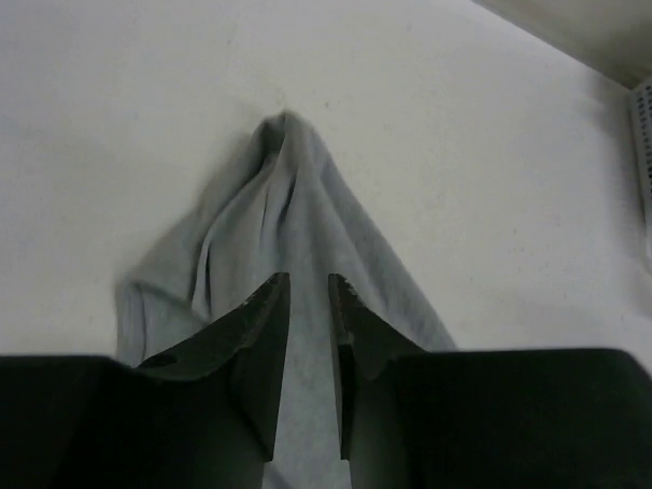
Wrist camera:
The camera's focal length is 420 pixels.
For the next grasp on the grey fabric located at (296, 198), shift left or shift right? Left.
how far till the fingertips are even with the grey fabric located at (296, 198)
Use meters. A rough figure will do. About 0.14 meters.
